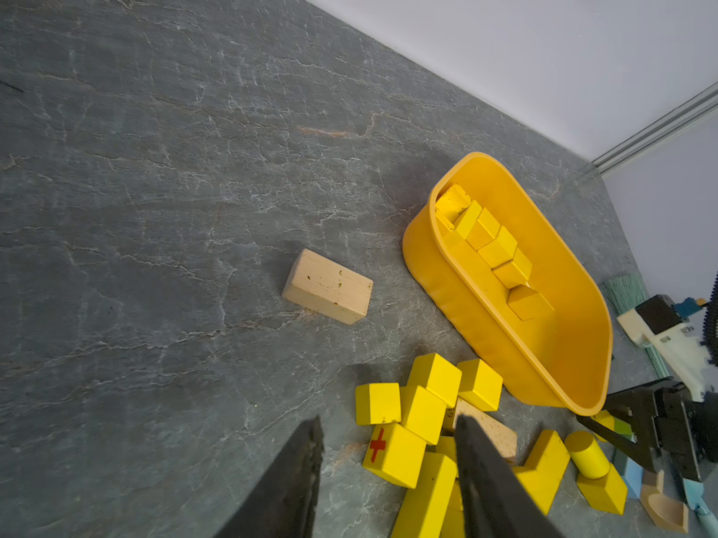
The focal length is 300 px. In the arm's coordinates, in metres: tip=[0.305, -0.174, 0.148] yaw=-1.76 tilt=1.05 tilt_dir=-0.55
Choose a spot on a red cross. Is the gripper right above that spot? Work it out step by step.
Red cross: at (376, 445)
Spot straight below the gripper: (276, 435)
Error right in the image ≈ 0.067 m
Error up in the image ≈ -0.005 m
Image right, in the arm's axes = (cos(yaw), sin(yaw)) = (cos(-1.76), sin(-1.76)) = (-0.188, -0.982)
Image up, in the arm's axes = (-sin(yaw), cos(yaw)) = (0.982, -0.188)
Move = error right × image right + error up × image up = 0.067 × (-0.188, -0.982) + (-0.005) × (0.982, -0.188) = (-0.018, -0.065) m
Goal = tip + move = (0.305, -0.174) + (-0.018, -0.065) = (0.287, -0.239) m
Distance to move = √((-0.018)² + (-0.065)²) = 0.067 m
Lined up (within 0.02 m)? 0.067 ≥ 0.02, so no
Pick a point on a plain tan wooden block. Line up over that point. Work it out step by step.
Plain tan wooden block: at (322, 286)
Spot straight below the gripper: (276, 435)
Error right in the image ≈ 0.012 m
Error up in the image ≈ 0.089 m
Image right, in the arm's axes = (cos(yaw), sin(yaw)) = (cos(-1.76), sin(-1.76)) = (-0.188, -0.982)
Image up, in the arm's axes = (-sin(yaw), cos(yaw)) = (0.982, -0.188)
Move = error right × image right + error up × image up = 0.012 × (-0.188, -0.982) + 0.089 × (0.982, -0.188) = (0.085, -0.029) m
Goal = tip + move = (0.305, -0.174) + (0.085, -0.029) = (0.390, -0.203) m
Distance to move = √(0.085² + (-0.029)²) = 0.090 m
Already lined up (within 0.02 m)? 0.090 ≥ 0.02, so no
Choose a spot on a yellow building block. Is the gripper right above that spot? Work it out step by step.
Yellow building block: at (418, 520)
Spot straight below the gripper: (276, 435)
Error right in the image ≈ 0.093 m
Error up in the image ≈ -0.046 m
Image right, in the arm's axes = (cos(yaw), sin(yaw)) = (cos(-1.76), sin(-1.76)) = (-0.188, -0.982)
Image up, in the arm's axes = (-sin(yaw), cos(yaw)) = (0.982, -0.188)
Move = error right × image right + error up × image up = 0.093 × (-0.188, -0.982) + (-0.046) × (0.982, -0.188) = (-0.063, -0.083) m
Goal = tip + move = (0.305, -0.174) + (-0.063, -0.083) = (0.242, -0.257) m
Distance to move = √((-0.063)² + (-0.083)²) = 0.104 m
Lined up (within 0.02 m)? 0.104 ≥ 0.02, so no
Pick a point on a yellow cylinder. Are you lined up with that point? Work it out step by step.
Yellow cylinder: at (586, 453)
Spot straight below the gripper: (276, 435)
Error right in the image ≈ 0.301 m
Error up in the image ≈ -0.017 m
Image right, in the arm's axes = (cos(yaw), sin(yaw)) = (cos(-1.76), sin(-1.76)) = (-0.188, -0.982)
Image up, in the arm's axes = (-sin(yaw), cos(yaw)) = (0.982, -0.188)
Move = error right × image right + error up × image up = 0.301 × (-0.188, -0.982) + (-0.017) × (0.982, -0.188) = (-0.073, -0.292) m
Goal = tip + move = (0.305, -0.174) + (-0.073, -0.292) = (0.232, -0.466) m
Distance to move = √((-0.073)² + (-0.292)²) = 0.301 m
Lined up (within 0.02 m)? 0.301 ≥ 0.02, so no
